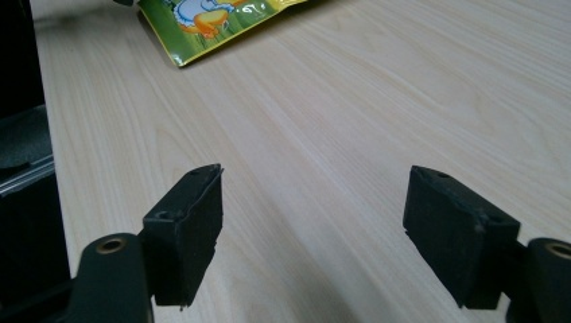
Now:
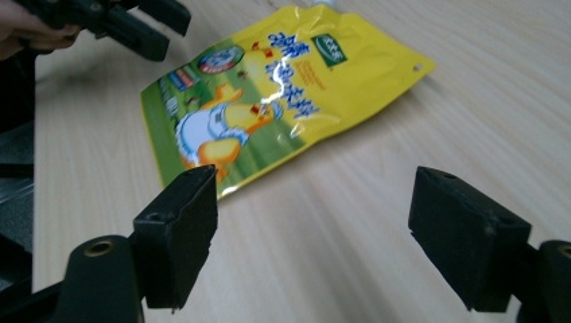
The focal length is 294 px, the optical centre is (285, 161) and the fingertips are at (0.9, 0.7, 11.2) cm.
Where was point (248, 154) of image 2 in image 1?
[234, 18]
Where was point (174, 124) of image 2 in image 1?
[171, 7]
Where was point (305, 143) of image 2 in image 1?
[276, 10]
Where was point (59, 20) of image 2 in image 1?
out of view
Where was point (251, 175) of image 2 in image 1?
[237, 32]
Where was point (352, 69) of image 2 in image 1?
out of view
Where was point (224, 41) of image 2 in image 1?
out of view
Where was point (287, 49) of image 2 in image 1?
out of view
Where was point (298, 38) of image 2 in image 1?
out of view
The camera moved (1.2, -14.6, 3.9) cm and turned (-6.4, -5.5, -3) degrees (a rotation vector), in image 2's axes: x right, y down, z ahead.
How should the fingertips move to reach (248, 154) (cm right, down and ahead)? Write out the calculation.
Match in image 1: (234, 18)
Lens distortion: small
Corrected for the turn = (234, 18) rotated by (6.4, 5.5, 3) degrees = (269, -25)
Shift in y = -25 - 154 = -179 px
Pixels from centre = -25 - 161 = -186 px
Depth = (focal length * move down - pixels from centre * move ahead) / shift = (294 * (-14.6) - (-186) * 3.9) / (-179) = (-4292.4 - (-725.4)) / (-179) = -3567 / (-179) = 19.9 cm
Right of the camera = (x - centre x) * depth / focal length = (248 - 285) * 19.9 / 294 = -2.5 cm
Down from the camera = (y - centre y) * depth / focal length = (154 - 161) * 19.9 / 294 = -0.5 cm
Offset = (right, down, depth) - fingertips = (-2.5, -0.5, 19.9) - (0.9, 0.7, 11.2) = (-3.4, -1.2, 8.7) cm
Is that point where the fingertips would close? no
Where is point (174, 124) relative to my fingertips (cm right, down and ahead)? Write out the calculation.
Match in image 1: (171, 7)
Lens distortion: small
Corrected for the turn = (171, 7) rotated by (6.4, 5.5, 3) degrees = (205, -37)
Shift in y = -37 - 124 = -161 px
Pixels from centre = -37 - 161 = -198 px
Depth = (focal length * move down - pixels from centre * move ahead) / shift = (294 * (-14.6) - (-198) * 3.9) / (-161) = (-4292.4 - (-772.2)) / (-161) = -3520.2 / (-161) = 21.9 cm
Right of the camera = (x - centre x) * depth / focal length = (174 - 285) * 21.9 / 294 = -8.3 cm
Down from the camera = (y - centre y) * depth / focal length = (124 - 161) * 21.9 / 294 = -2.8 cm
Offset = (right, down, depth) - fingertips = (-8.3, -2.8, 21.9) - (0.9, 0.7, 11.2) = (-9.2, -3.5, 10.7) cm
Is that point where the fingertips would close? no
